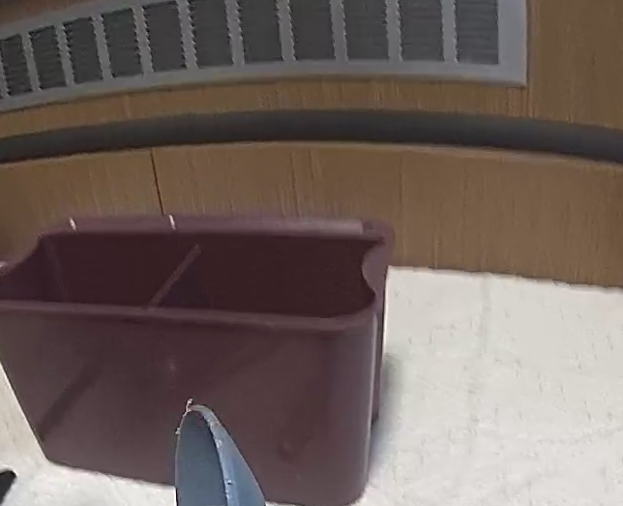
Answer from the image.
Input: Not the pixel distance, the real one: how far is pixel (514,237) from pixel (580,342) (millimeters)? Number only.
Output: 102
Input: How much depth separates pixel (257,446) from pixel (289,300) (millimeters)? Number only.
Output: 46
Input: Which has the lower depth value, pixel (474,46) or pixel (146,134)?
Output: pixel (474,46)
Input: Along the viewing direction, how far away is pixel (514,237) (millimeters)? Number only.
Output: 435
